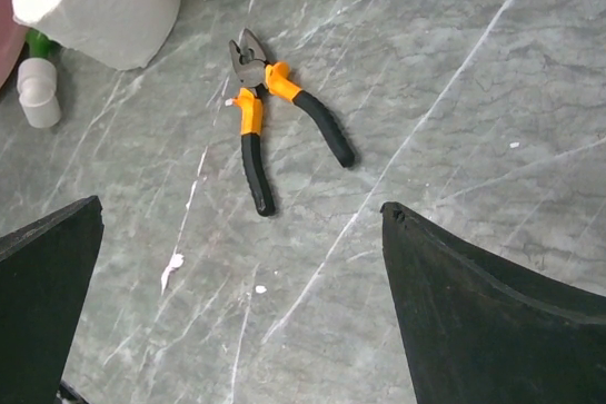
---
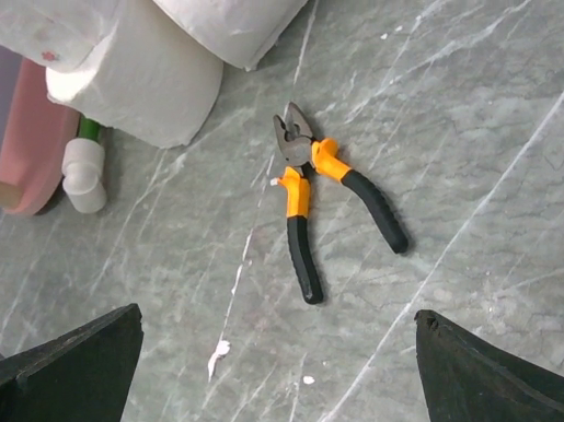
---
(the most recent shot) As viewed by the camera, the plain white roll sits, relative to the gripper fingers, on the left.
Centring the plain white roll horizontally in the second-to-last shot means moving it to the right.
